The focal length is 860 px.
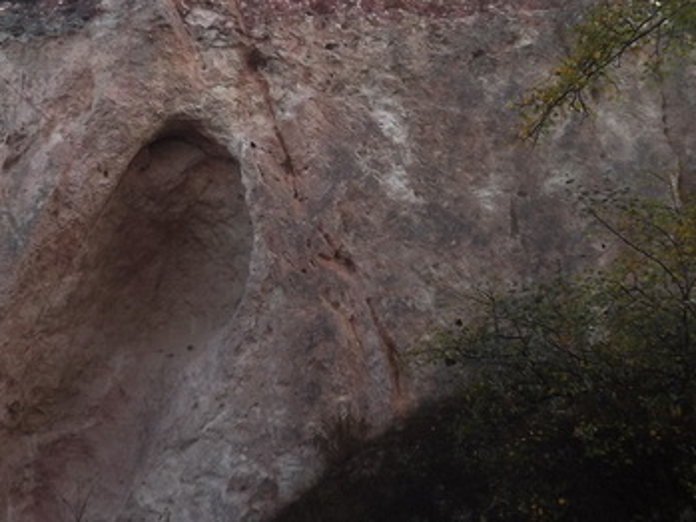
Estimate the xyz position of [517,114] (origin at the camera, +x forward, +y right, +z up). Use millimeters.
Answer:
(12461, 2467, 2152)

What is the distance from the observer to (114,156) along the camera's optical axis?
35.1 feet

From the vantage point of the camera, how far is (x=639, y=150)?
40.2ft

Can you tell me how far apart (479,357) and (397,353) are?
2796 millimetres

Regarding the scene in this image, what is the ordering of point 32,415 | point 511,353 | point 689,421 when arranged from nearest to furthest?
point 689,421 → point 511,353 → point 32,415

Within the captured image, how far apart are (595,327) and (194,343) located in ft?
17.9

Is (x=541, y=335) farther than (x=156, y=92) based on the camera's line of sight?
No

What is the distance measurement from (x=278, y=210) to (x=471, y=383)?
3937mm

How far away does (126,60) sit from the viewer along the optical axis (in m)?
11.0

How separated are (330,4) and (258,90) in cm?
204

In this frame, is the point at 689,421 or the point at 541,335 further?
the point at 541,335

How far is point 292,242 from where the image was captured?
11.0 meters

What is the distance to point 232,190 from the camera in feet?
37.3

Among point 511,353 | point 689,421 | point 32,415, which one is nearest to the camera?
point 689,421

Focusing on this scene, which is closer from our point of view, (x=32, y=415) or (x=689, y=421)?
(x=689, y=421)

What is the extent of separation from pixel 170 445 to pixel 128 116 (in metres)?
4.17

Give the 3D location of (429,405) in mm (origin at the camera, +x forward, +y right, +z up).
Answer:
(10372, 974, -1717)

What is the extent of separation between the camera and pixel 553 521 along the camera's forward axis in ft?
24.2

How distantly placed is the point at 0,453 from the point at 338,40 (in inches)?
281

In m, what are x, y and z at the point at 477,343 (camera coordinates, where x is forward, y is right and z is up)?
(8.14, 1.22, -0.77)

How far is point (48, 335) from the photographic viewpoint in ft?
34.8

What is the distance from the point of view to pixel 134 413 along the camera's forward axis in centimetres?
1121

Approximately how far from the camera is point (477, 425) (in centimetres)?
800
